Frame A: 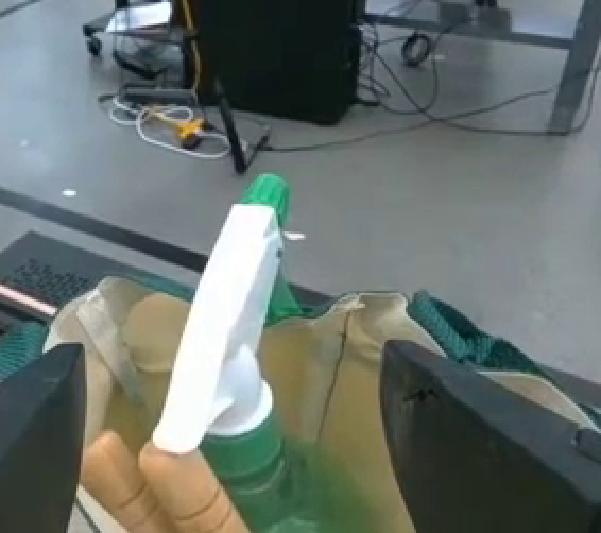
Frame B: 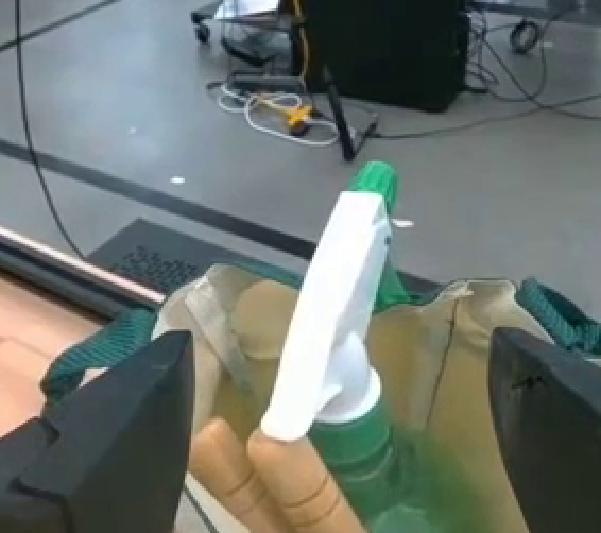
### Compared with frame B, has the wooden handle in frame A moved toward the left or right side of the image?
left

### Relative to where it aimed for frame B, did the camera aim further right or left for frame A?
right

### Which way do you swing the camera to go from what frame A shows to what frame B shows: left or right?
left

